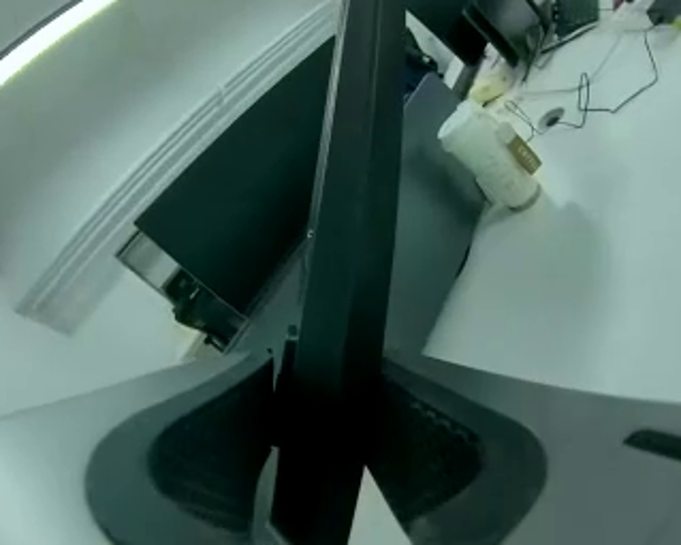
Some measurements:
Operator: Quick check: how far is point (x=212, y=28) from point (x=502, y=283) in feet? Digits only.
Robot: 13.7
Operator: How far does the camera sit from point (x=37, y=120) in feet? Digits only.
Robot: 7.0
Operator: please estimate depth for point (x=24, y=50)
Measure in feet. Digits only.
Robot: 3.8
Operator: I'd like to know the distance between point (x=227, y=58) and point (x=295, y=152). Measure in feet. Digits only.
Robot: 11.6
Operator: Say the depth of point (x=227, y=58). Measure in feet. Digits only.
Robot: 10.0
Operator: Compute the depth of point (x=295, y=152) in camera coordinates. Measure in feet. Digits only.
Robot: 1.9
Operator: Between point (x=212, y=28) and point (x=144, y=9), which is at greater depth?
Robot: point (x=212, y=28)
Operator: In three-dimensional space, how far apart are point (x=37, y=120) and point (x=144, y=9) in feet? Digits only.
Robot: 5.4
